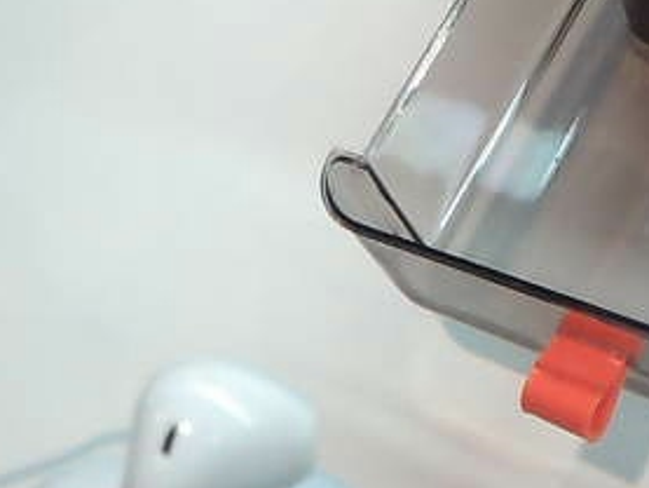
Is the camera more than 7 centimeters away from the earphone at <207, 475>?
Yes
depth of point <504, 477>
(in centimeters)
Approximately 29.1 centimeters.
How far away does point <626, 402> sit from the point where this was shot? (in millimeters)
I'd say 288 millimeters.
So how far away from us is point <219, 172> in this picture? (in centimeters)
Somewhere near 39.2 centimeters.
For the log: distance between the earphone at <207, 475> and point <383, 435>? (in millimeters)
Roughly 223 millimeters.
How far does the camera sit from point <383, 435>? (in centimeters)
Around 31.1 centimeters.
